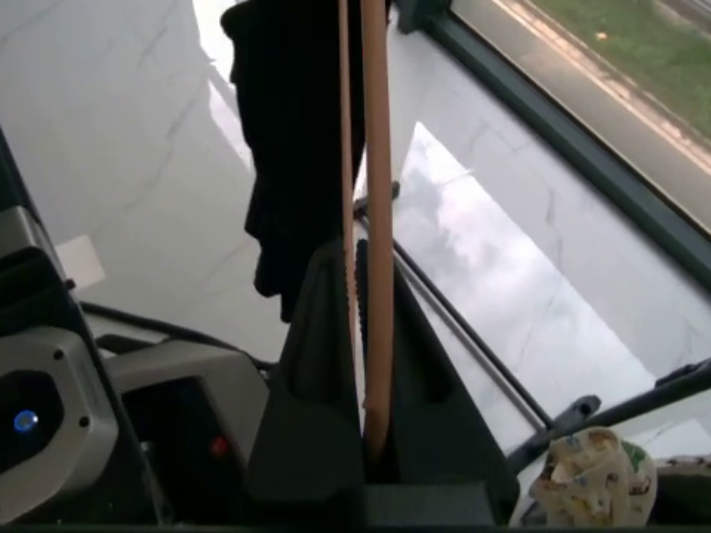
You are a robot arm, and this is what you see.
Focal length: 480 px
the surface at <480, 289> depth: 118.7 cm
camera-to-surface at <523, 147> distance: 140.8 cm
distance between the surface at <77, 333> and the surface at <439, 261>: 95.2 cm
the surface at <508, 339> depth: 113.7 cm
true distance the surface at <677, 436> to the surface at <508, 339>: 39.6 cm
further back: the surface at <77, 333> or the surface at <485, 295>: the surface at <485, 295>
depth at the surface at <439, 261>: 121.5 cm
